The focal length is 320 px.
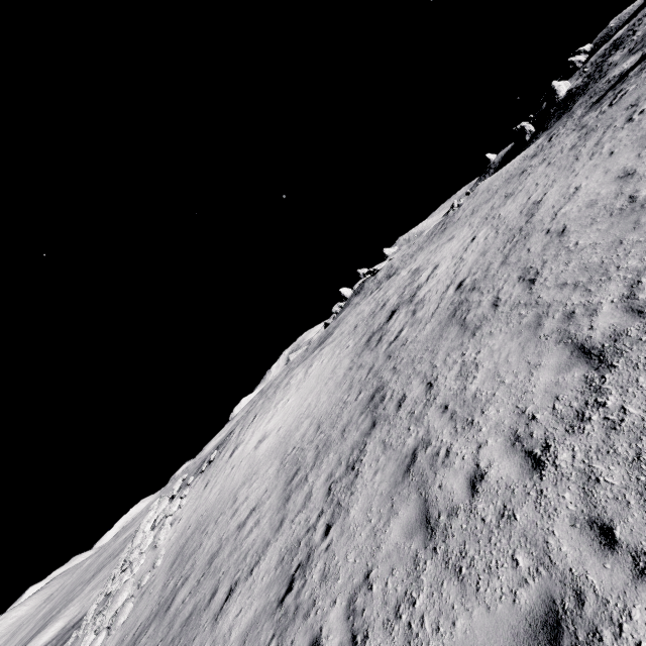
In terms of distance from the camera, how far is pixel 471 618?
4137 mm

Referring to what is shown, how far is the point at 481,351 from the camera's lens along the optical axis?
8.41m

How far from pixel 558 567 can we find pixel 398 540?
111 inches

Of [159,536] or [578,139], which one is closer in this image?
[578,139]

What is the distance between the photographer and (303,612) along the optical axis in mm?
6539

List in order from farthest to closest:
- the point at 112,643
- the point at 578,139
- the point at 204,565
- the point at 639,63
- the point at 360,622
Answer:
the point at 639,63 → the point at 578,139 → the point at 112,643 → the point at 204,565 → the point at 360,622

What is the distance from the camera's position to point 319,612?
20.4 ft

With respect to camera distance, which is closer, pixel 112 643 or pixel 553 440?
pixel 553 440

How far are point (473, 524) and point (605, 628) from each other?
1921mm

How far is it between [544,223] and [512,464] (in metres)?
9.57

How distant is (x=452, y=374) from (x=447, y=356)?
106 centimetres

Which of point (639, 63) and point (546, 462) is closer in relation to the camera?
point (546, 462)

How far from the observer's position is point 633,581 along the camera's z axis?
3264 mm

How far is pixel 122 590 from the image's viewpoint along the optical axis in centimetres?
1588

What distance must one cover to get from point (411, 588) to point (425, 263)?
2112 centimetres

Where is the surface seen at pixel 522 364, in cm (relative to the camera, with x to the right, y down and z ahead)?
(423, 89, 685)

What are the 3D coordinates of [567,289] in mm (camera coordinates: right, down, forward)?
(5722, -790, 7551)

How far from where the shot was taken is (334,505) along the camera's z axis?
27.8 feet

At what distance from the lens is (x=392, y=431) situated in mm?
8906

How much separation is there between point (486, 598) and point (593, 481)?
2.05m

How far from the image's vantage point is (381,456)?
842cm

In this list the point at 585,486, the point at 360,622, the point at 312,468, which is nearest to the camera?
the point at 585,486

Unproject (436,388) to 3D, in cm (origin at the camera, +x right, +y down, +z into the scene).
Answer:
(311, 178, 884)
